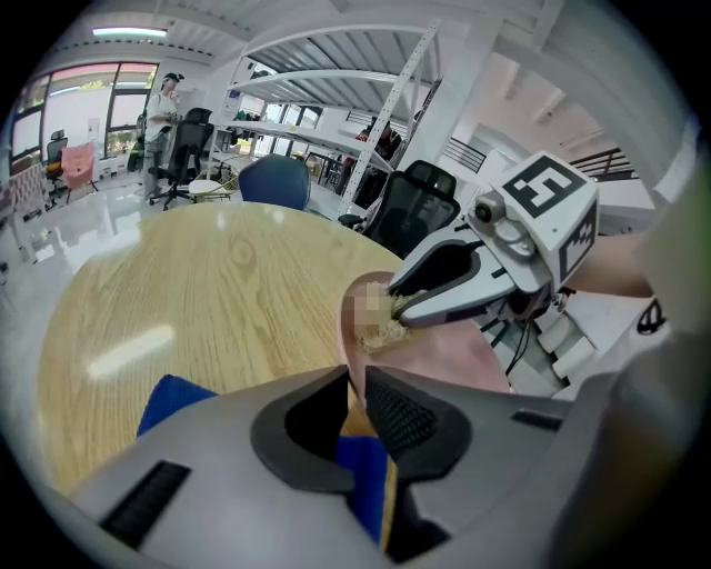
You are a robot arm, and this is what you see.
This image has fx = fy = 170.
<question>please estimate depth for point (x=200, y=305)</question>
<answer>12.2 centimetres</answer>
<question>Would you say point (x=379, y=240) or point (x=491, y=295) is farther from the camera?</question>
<answer>Point (x=379, y=240)</answer>
<question>depth from camera for point (x=317, y=356)</question>
<answer>14.0 centimetres</answer>
<question>Can you tell how much farther the camera is from point (x=441, y=222) than from point (x=210, y=258)?</question>
<answer>84.1 centimetres</answer>
<question>Depth reading at point (x=207, y=348)?</question>
<answer>10.1 centimetres</answer>
